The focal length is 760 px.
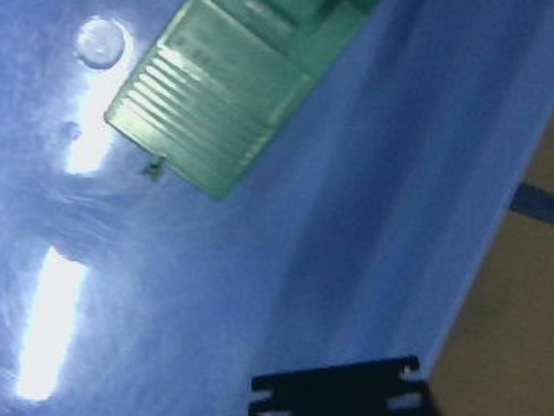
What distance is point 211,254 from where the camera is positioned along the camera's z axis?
0.257 m

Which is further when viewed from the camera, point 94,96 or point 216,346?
point 216,346

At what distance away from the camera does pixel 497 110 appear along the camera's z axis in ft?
0.733

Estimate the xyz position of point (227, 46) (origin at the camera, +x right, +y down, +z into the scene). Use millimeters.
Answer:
(-13, -44, 209)

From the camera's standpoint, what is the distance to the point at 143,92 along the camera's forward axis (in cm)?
21.4

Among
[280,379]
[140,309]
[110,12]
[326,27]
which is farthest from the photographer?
[140,309]

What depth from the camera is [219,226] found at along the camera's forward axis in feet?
0.835

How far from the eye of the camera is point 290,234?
25.6 cm

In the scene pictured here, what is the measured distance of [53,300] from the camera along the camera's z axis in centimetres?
26.0

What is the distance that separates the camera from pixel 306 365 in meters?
0.267

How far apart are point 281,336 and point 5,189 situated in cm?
10.4

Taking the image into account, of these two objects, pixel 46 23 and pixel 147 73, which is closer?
pixel 147 73

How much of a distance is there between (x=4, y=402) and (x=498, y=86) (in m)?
0.197

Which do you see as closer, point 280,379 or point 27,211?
point 280,379

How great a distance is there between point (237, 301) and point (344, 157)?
0.062 m

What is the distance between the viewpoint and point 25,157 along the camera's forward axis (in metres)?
0.247

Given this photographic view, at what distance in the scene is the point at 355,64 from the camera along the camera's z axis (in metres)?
0.241

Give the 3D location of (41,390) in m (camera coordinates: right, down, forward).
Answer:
(-0.083, 0.064, 0.268)

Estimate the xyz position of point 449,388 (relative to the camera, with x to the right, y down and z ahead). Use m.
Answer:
(0.062, 0.065, 0.273)

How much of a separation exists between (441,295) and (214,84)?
3.71 inches

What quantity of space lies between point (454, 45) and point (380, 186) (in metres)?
0.050

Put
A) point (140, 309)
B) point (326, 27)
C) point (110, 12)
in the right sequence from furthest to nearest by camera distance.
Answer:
1. point (140, 309)
2. point (110, 12)
3. point (326, 27)

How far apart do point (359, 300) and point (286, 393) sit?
10.2 centimetres
